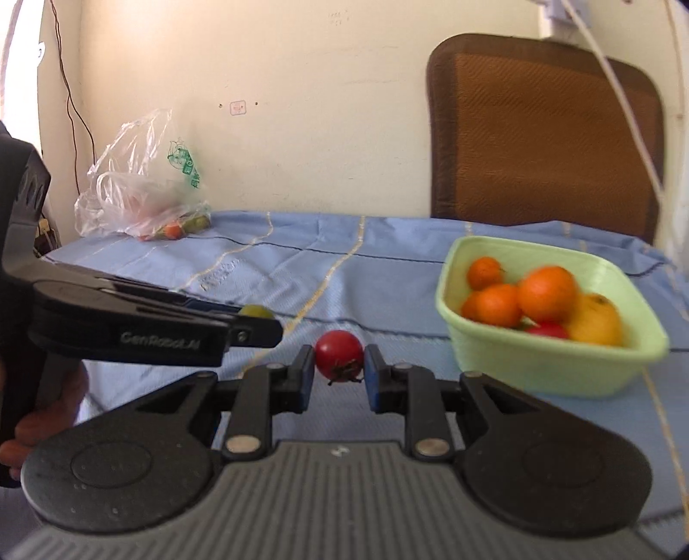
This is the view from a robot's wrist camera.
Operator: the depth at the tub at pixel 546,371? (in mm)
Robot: 157 millimetres.
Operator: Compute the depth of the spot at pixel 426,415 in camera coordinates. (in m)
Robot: 0.068 metres.
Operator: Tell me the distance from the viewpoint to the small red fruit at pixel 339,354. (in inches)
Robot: 5.1 inches.
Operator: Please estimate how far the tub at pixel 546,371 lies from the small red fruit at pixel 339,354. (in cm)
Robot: 13.0 centimetres.
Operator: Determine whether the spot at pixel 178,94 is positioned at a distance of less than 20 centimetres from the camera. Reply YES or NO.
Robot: NO.
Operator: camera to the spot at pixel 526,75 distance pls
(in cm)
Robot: 29.3 centimetres.
